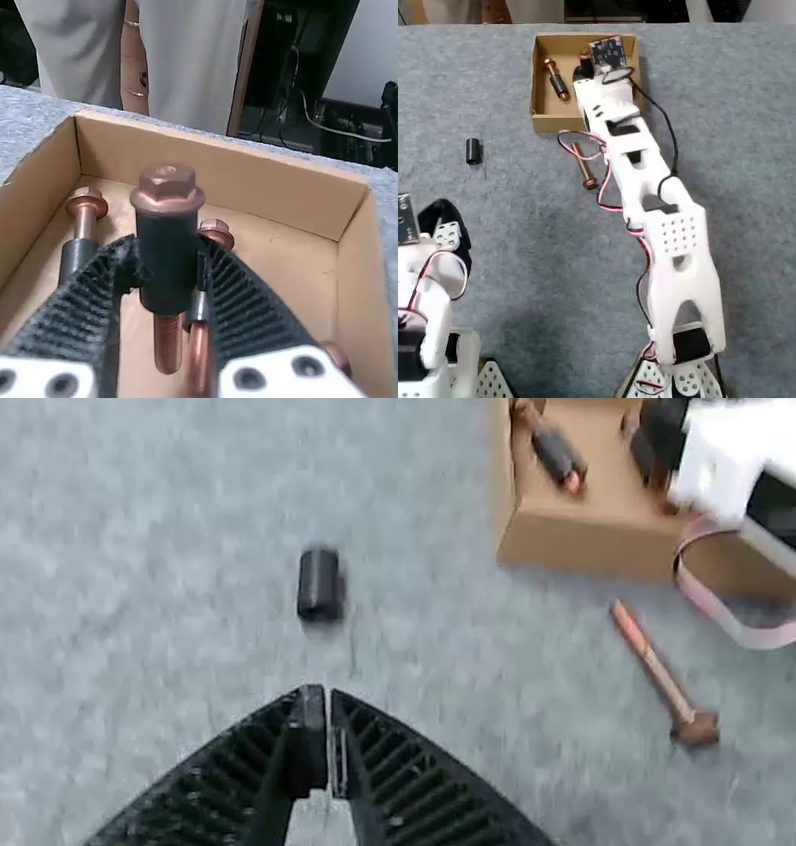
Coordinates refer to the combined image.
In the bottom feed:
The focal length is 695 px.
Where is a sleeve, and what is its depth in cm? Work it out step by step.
Location: (318, 582)
Endpoints: (322, 545), (322, 622)
Span in the image = 622 - 545 = 77 px
Actual span: about 3.5 cm
Depth = focal length * actual span / span in the image = 695 * 3.5 / 77 = 31.6 cm
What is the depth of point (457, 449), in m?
0.400
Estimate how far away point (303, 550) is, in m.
0.347
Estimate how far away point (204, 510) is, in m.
0.364
